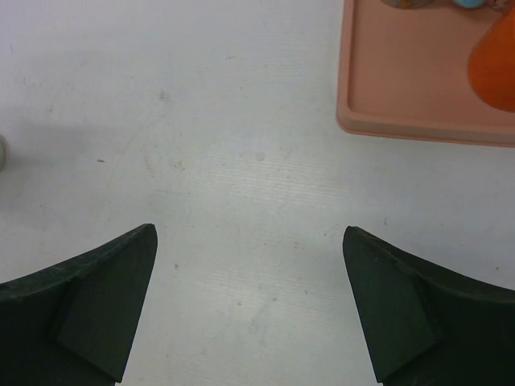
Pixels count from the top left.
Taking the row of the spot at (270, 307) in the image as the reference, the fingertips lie above it.
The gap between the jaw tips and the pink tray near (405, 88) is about 26.8 cm.
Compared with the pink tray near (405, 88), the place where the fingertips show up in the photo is lower.
